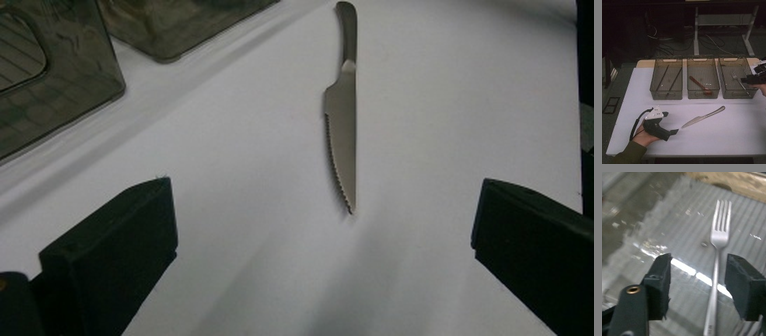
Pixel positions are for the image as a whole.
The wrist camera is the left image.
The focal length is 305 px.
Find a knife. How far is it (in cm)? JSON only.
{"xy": [343, 139], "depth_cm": 18.4}
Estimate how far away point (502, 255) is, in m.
0.07
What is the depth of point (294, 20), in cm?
26.9
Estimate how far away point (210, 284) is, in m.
0.13
